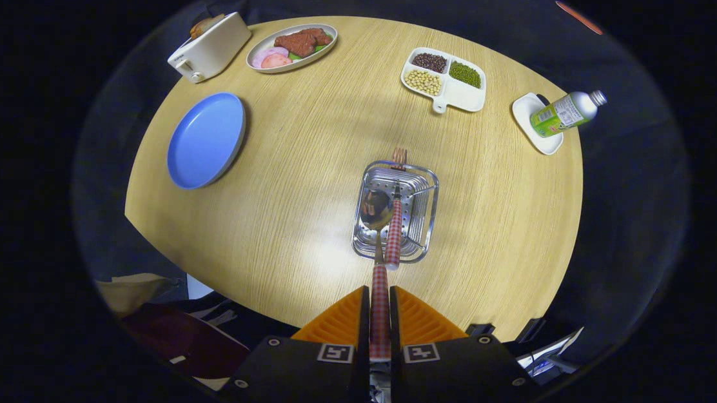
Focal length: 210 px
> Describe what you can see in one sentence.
A gripper holds a checked-handled utensil over a metal basket on a wooden table, with a blue plate, a toaster, a plate of food, a divided dish of beans and a bottle around it.
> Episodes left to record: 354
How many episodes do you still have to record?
I still have 354 episodes to record.
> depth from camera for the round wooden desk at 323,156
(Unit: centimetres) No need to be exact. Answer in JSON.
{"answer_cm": 30}
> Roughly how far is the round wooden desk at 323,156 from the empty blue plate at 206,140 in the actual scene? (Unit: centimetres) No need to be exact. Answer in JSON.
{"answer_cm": 24}
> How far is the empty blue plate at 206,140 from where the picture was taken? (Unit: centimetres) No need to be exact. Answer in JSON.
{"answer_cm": 30}
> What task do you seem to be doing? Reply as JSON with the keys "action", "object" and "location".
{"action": "moving into or out of", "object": "utensil with a checked handle", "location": "metal basket"}
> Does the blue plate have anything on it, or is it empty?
It is empty
